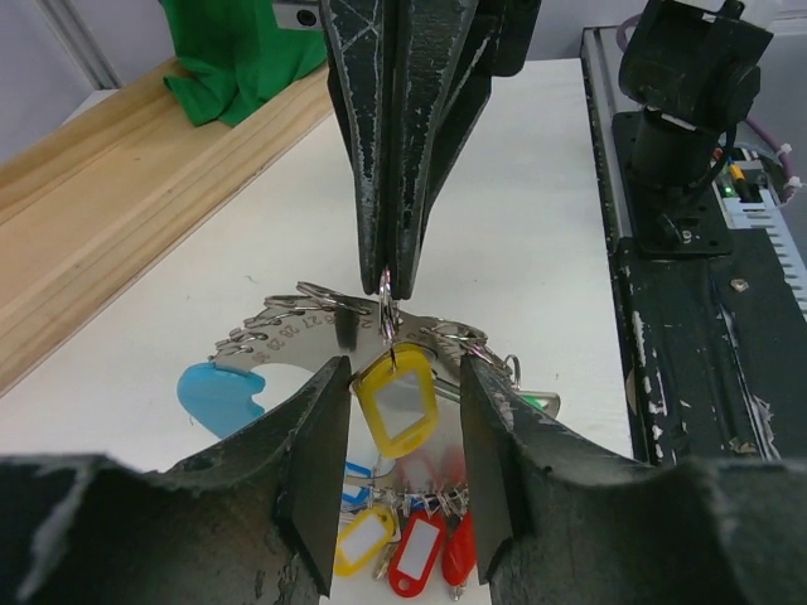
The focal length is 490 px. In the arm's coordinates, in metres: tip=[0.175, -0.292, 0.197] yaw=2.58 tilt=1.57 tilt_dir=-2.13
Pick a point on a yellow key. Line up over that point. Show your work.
Yellow key: at (396, 396)
Where the gripper would land: (403, 365)
Offset right in the picture ≈ -0.002 m
Offset up in the picture ≈ -0.012 m
Picture right, in the arm's axes = (cos(yaw), sin(yaw)) = (cos(2.58), sin(2.58)) = (-0.846, 0.533)
Picture up, in the arm's axes = (-sin(yaw), cos(yaw)) = (-0.533, -0.846)
Move = offset right × picture right + offset up × picture up = -0.002 × (-0.846, 0.533) + (-0.012) × (-0.533, -0.846) = (0.008, 0.009) m
Target = tip + move = (0.175, -0.292) + (0.008, 0.009) = (0.183, -0.283) m
Distance to move = √(0.008² + 0.009²) = 0.012 m
Already lined up (within 0.02 m)? 0.012 < 0.02, so yes
